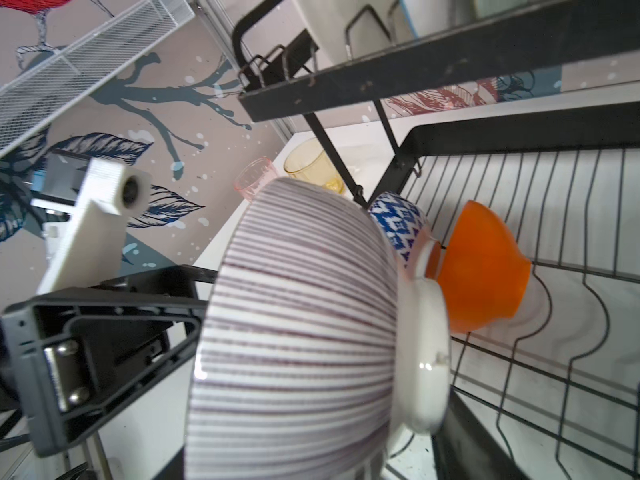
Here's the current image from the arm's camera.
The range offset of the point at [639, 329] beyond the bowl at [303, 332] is 126 millimeters.
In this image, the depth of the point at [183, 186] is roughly 659 millimeters.
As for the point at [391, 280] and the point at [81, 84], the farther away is the point at [81, 84].
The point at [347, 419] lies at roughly 60 millimeters from the camera.
